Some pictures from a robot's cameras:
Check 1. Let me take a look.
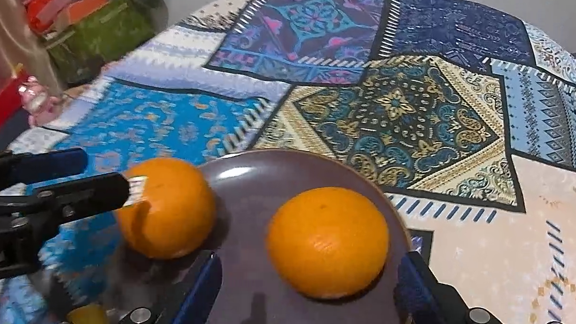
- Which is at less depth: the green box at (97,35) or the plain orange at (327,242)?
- the plain orange
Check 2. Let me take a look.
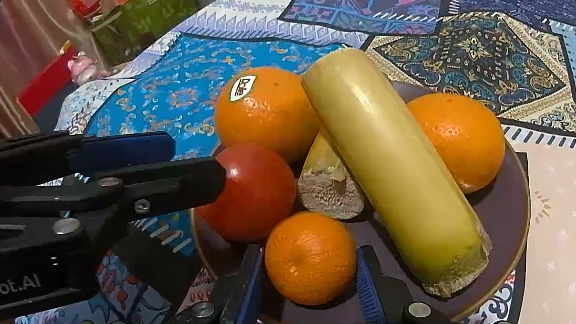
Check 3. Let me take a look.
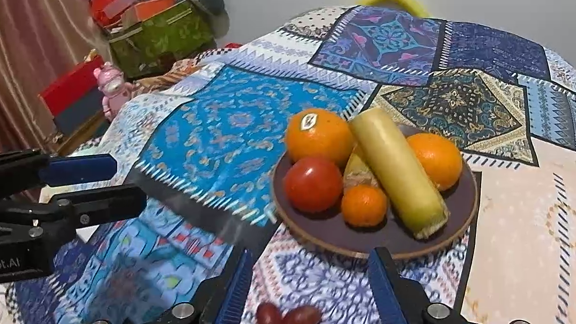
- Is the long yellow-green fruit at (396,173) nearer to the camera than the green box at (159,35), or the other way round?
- the long yellow-green fruit
